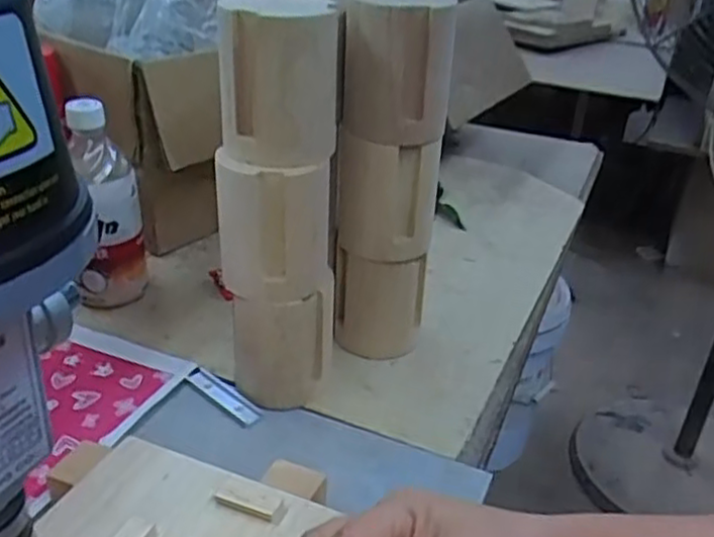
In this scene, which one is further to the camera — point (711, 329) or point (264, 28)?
point (711, 329)

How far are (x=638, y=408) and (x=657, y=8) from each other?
1.63 m

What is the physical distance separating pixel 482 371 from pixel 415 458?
0.437 ft

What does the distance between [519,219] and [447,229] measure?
0.12m

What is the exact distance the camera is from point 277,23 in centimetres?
44.7

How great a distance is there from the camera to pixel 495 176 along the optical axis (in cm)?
100.3

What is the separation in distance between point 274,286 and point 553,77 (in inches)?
55.81

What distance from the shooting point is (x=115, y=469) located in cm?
47.2

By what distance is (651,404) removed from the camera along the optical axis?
1.67 m

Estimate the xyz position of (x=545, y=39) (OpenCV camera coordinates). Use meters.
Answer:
(0.486, -0.587, 1.853)

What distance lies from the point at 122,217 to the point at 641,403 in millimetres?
1373

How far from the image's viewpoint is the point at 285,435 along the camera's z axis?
55.0 centimetres

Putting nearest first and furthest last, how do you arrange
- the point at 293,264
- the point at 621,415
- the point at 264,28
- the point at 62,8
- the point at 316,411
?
the point at 264,28 < the point at 293,264 < the point at 316,411 < the point at 62,8 < the point at 621,415

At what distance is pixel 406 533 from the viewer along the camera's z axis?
0.983 ft

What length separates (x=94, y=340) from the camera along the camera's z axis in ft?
2.12

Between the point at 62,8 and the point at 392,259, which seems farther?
the point at 62,8

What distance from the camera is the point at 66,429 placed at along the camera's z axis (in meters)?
0.55

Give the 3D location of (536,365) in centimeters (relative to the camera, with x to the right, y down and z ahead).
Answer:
(33.8, 18.2, 135.2)

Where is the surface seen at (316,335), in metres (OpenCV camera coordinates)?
(-0.031, 0.052, 0.566)

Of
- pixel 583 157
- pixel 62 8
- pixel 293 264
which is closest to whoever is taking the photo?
pixel 293 264

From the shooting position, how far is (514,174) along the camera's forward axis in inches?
40.47

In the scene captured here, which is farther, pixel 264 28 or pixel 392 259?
pixel 392 259

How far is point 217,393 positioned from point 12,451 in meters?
0.37
